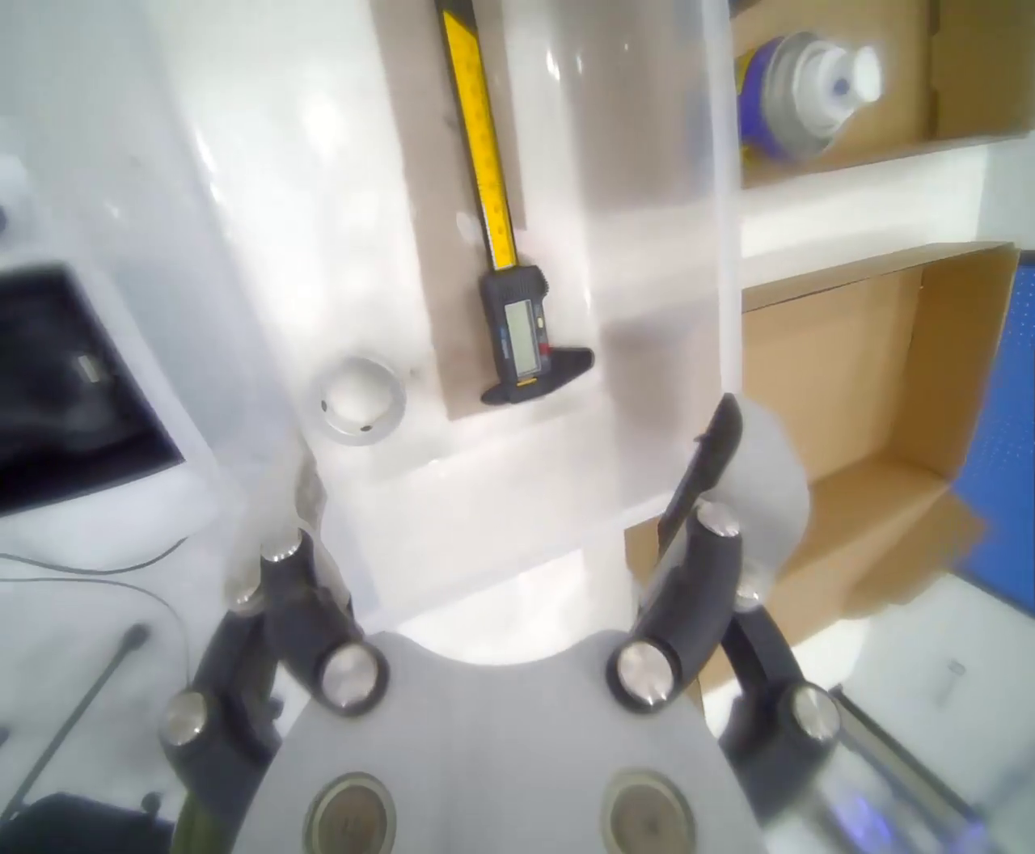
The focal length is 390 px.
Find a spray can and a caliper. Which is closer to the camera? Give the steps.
Spray can: at (801, 95), depth: about 11.7 cm
Caliper: at (506, 267), depth: about 20.1 cm
Compare the depths: 11.7 < 20.1
Closer: spray can
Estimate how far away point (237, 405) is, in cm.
19.7
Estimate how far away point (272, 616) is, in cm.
6.9
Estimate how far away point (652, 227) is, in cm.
20.5
